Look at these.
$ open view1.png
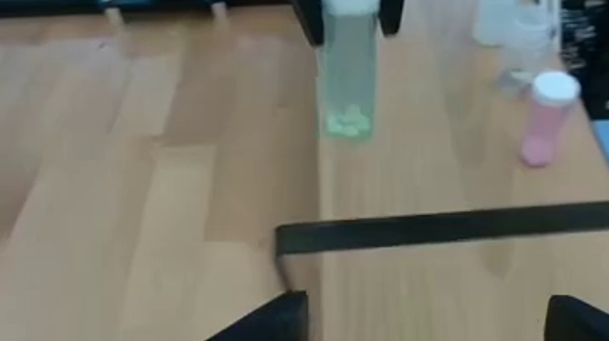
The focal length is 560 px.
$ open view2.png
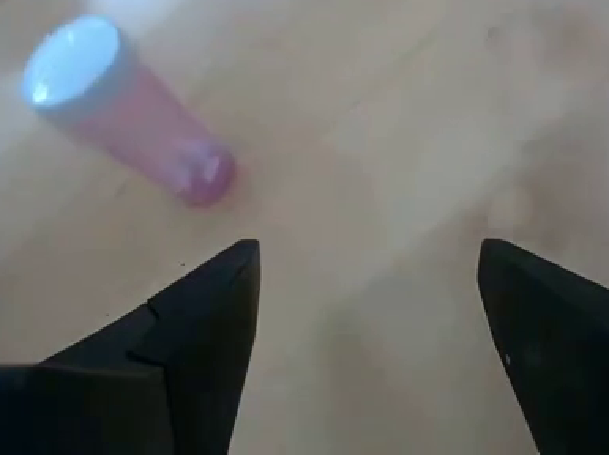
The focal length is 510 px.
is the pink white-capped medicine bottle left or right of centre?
Left.

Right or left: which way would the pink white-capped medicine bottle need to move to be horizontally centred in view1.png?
Left.

